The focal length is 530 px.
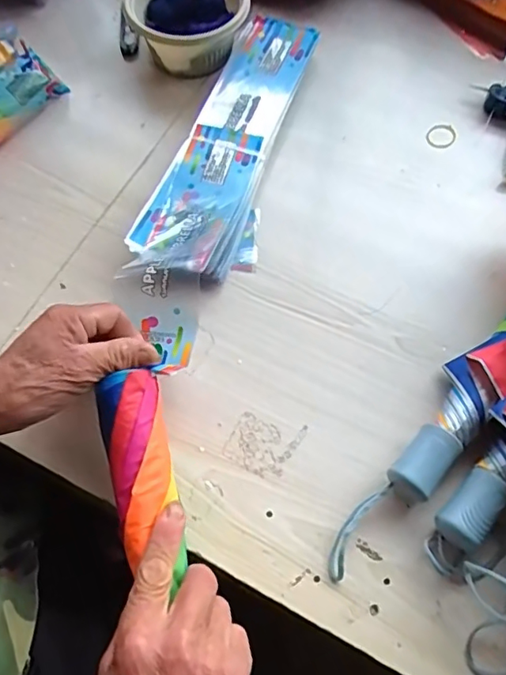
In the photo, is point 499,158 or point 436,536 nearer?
point 436,536

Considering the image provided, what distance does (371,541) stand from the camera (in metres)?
0.434

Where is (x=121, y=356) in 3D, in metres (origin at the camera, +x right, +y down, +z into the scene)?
(-0.103, 0.015, 0.417)

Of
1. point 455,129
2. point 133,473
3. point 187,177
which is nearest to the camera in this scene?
point 133,473

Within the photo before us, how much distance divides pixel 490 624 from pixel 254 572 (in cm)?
18.0

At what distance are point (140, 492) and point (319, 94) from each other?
479mm

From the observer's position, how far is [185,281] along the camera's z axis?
48.8cm

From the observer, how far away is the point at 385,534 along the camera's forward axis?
43.7 cm

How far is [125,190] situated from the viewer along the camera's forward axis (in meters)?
0.579

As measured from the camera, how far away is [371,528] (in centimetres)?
43.8

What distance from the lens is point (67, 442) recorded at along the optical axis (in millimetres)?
486

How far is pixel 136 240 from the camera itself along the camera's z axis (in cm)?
51.9

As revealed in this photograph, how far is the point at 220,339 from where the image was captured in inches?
19.93

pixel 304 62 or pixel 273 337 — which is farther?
pixel 304 62

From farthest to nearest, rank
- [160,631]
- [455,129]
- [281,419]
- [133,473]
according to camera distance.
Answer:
[455,129] → [281,419] → [133,473] → [160,631]

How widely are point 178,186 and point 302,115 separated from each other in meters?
0.173

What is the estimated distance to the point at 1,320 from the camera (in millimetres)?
514

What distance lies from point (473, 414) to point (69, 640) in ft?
1.260

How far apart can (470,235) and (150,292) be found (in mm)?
340

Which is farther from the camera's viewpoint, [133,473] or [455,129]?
[455,129]

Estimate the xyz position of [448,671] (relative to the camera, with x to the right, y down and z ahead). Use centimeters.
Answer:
(14.5, 24.7, 39.4)

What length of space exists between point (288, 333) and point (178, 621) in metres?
0.267

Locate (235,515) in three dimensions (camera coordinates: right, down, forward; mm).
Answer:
(-15, 148, 443)
